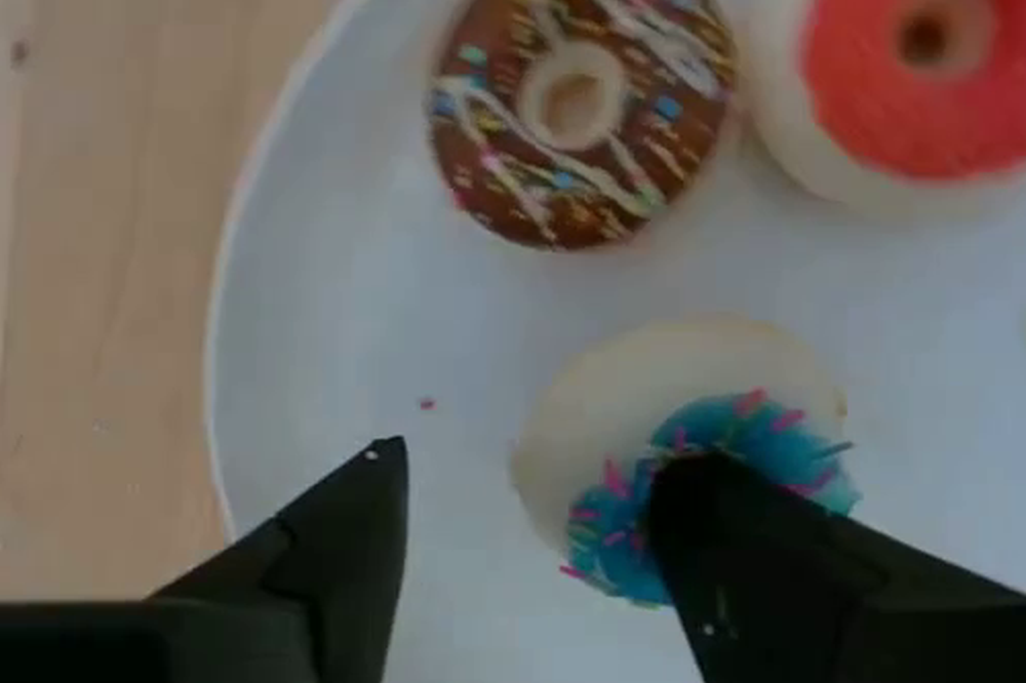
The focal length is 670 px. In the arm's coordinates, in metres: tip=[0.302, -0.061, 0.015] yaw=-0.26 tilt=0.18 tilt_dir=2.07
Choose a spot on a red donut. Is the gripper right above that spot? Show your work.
Red donut: pixel (926, 66)
Going straight down, the gripper lands at: (520, 450)
Error right in the image ≈ 0.054 m
Error up in the image ≈ 0.058 m
Image right, in the arm's axes = (cos(yaw), sin(yaw)) = (cos(-0.26), sin(-0.26)) = (0.966, -0.257)
Image up, in the arm's axes = (-sin(yaw), cos(yaw)) = (0.257, 0.966)
Move = error right * image right + error up * image up = 0.054 * (0.966, -0.257) + 0.058 * (0.257, 0.966) = (0.067, 0.042) m
New position = tip + move = (0.302, -0.061) + (0.067, 0.042) = (0.369, -0.019) m
Length of the move = sqrt(0.067^2 + 0.042^2) = 0.079 m
Lined up (within 0.02 m)? 0.079 >= 0.02, so no
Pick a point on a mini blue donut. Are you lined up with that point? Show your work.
Mini blue donut: pixel (731, 423)
Going straight down, the gripper lands at: (520, 450)
Error right in the image ≈ 0.028 m
Error up in the image ≈ 0.012 m
Image right, in the arm's axes = (cos(yaw), sin(yaw)) = (cos(-0.26), sin(-0.26)) = (0.966, -0.257)
Image up, in the arm's axes = (-sin(yaw), cos(yaw)) = (0.257, 0.966)
Move = error right * image right + error up * image up = 0.028 * (0.966, -0.257) + 0.012 * (0.257, 0.966) = (0.030, 0.004) m
New position = tip + move = (0.302, -0.061) + (0.030, 0.004) = (0.332, -0.057) m
Length of the move = sqrt(0.030^2 + 0.004^2) = 0.030 m
Lined up (within 0.02 m)? 0.030 >= 0.02, so no
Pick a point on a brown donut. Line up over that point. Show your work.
Brown donut: pixel (579, 95)
Going straight down, the gripper lands at: (520, 450)
Error right in the image ≈ 0.008 m
Error up in the image ≈ 0.056 m
Image right, in the arm's axes = (cos(yaw), sin(yaw)) = (cos(-0.26), sin(-0.26)) = (0.966, -0.257)
Image up, in the arm's axes = (-sin(yaw), cos(yaw)) = (0.257, 0.966)
Move = error right * image right + error up * image up = 0.008 * (0.966, -0.257) + 0.056 * (0.257, 0.966) = (0.022, 0.052) m
New position = tip + move = (0.302, -0.061) + (0.022, 0.052) = (0.324, -0.009) m
Length of the move = sqrt(0.022^2 + 0.052^2) = 0.056 m
Lined up to begin with (within 0.02 m)? 0.056 >= 0.02, so no
